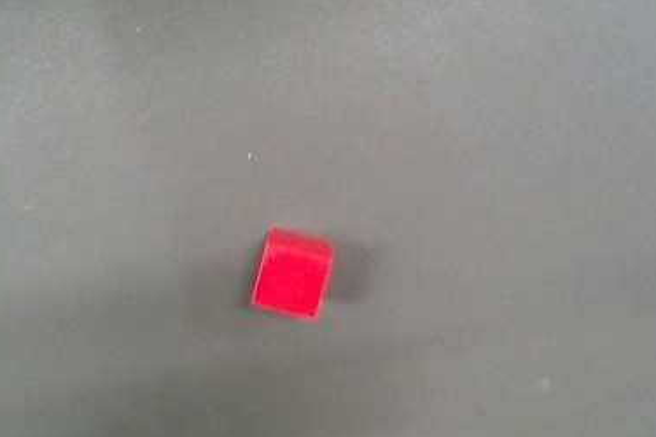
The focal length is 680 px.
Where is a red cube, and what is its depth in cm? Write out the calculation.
Location: (296, 264)
Edges: (283, 312), (304, 234)
Apparent size = √((304 - 283)² + (312 - 234)²) = 81 px
Real size ≈ 4.4 cm
Depth = focal length × real size / apparent size = 680 × 4.4 / 81 = 36.9 cm
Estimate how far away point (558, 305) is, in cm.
39.2
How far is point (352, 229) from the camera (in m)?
0.384
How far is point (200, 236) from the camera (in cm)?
38.4
